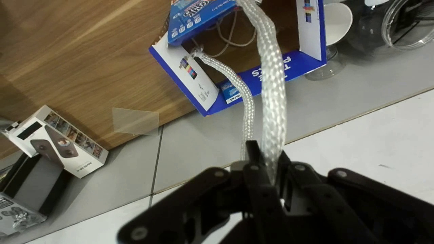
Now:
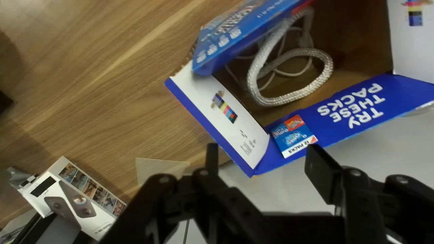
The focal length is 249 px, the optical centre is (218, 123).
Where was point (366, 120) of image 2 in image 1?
hidden
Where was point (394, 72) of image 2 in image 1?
[300, 50]
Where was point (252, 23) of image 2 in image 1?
[208, 14]
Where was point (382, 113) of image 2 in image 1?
[286, 76]
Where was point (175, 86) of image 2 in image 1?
[155, 52]
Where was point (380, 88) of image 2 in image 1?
[290, 60]
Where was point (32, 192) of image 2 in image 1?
[18, 135]
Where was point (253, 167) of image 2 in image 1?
[206, 110]
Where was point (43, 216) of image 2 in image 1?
[30, 156]
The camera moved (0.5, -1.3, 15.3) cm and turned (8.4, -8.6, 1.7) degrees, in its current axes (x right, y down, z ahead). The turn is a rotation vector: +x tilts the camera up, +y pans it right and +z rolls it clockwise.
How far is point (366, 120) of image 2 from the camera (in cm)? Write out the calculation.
Same point in image 1: hidden, so can't triangulate
Depth ~ 28.0 cm
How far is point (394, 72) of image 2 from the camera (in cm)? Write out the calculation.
Same point in image 1: (300, 50)
Lens distortion: small
Without the rotation = (300, 50) rotated by (-8.4, 8.6, -1.7) degrees = (339, 82)
Parallax in x = 339 - 394 = -55 px
Pixels from centre = 339 - 218 = 121 px
Depth = (focal length * move right - pixels from centre * move ahead) / parallax = (249 * 0.5 - 121 * 15.3) / (-55) = (124.5 - 1851.3) / (-55) = -1726.8 / (-55) = 31.4 cm
